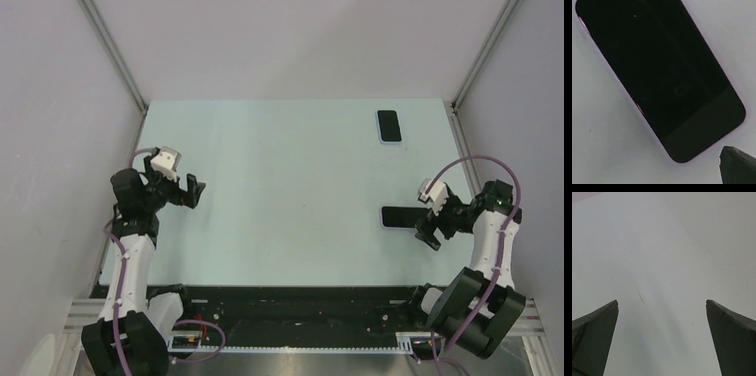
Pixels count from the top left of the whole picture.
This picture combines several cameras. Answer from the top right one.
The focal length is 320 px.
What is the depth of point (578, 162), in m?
0.241
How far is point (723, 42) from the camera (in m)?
0.247
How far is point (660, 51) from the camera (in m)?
0.238
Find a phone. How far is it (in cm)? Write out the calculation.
Position in the image: (659, 58)
Opposite edges: (623, 85), (701, 34)
Size in the image = √((701 - 623)² + (85 - 34)²) = 93 px
Actual size ≈ 7.0 cm
Distance from the camera = focal length × actual size / size in the image = 320 × 7.0 / 93 = 24.1 cm
